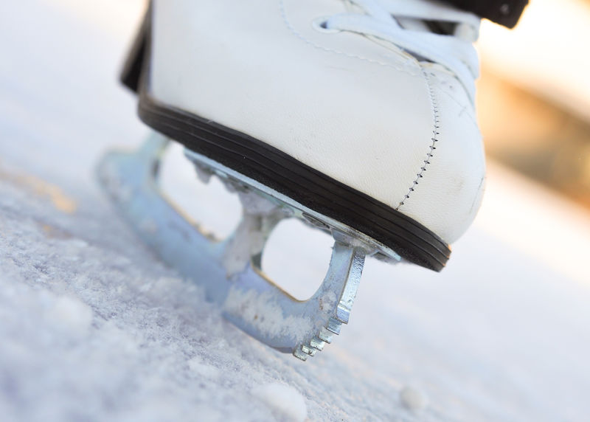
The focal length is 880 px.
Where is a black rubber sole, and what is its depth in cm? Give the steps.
Position in the image: (281, 170)
Edges: (122, 77), (445, 263)
Apparent size = √((445 − 122)² + (263 − 77)²) = 373 px
True size ≈ 22.2 cm
Depth = focal length × true size ÷ apparent size = 880 × 22.2 ÷ 373 = 52.4 cm
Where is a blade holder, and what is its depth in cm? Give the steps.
Position in the image: (242, 251)
Edges: (100, 164), (348, 317)
Apparent size = √((348 − 100)² + (317 − 164)²) = 291 px
True size ≈ 19.7 cm
Depth = focal length × true size ÷ apparent size = 880 × 19.7 ÷ 291 = 59.6 cm
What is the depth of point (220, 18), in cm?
58.3
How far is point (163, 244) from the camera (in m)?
0.680
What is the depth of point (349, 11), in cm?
58.9
